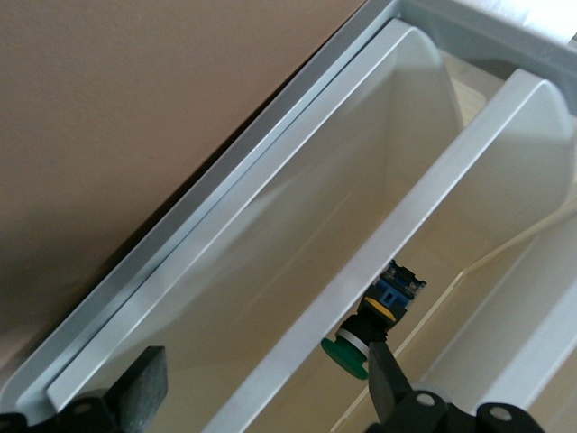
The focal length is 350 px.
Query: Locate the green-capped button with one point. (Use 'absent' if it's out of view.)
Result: (x=347, y=354)
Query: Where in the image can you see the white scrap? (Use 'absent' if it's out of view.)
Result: absent
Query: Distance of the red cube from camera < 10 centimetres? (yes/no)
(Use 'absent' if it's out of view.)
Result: absent
